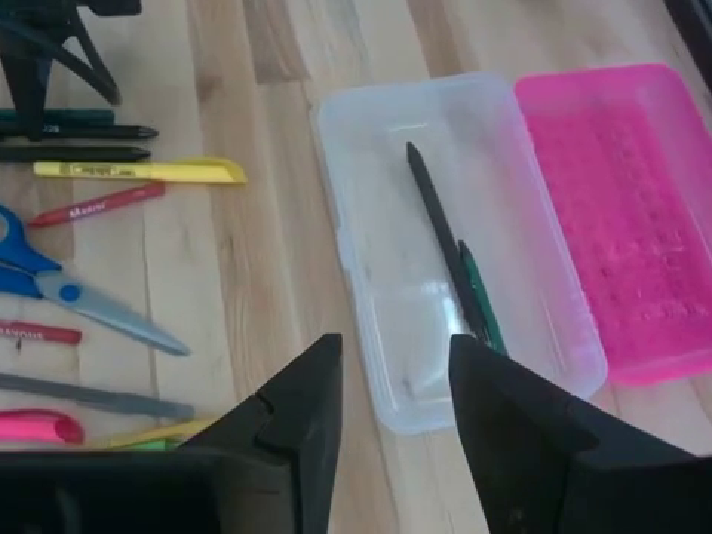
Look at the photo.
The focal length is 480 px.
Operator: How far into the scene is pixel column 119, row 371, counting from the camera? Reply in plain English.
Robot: Pixel column 119, row 371 sits 11.1 in from the camera.
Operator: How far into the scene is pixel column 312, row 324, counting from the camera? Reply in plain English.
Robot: Pixel column 312, row 324 sits 11.9 in from the camera.
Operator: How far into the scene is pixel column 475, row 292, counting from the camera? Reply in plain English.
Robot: Pixel column 475, row 292 sits 12.3 in from the camera.
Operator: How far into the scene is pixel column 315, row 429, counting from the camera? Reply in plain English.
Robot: Pixel column 315, row 429 sits 2.7 in from the camera.
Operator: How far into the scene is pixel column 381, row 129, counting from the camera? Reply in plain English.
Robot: Pixel column 381, row 129 sits 13.7 in from the camera.
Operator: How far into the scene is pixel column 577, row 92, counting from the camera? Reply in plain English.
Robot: Pixel column 577, row 92 sits 14.1 in from the camera.
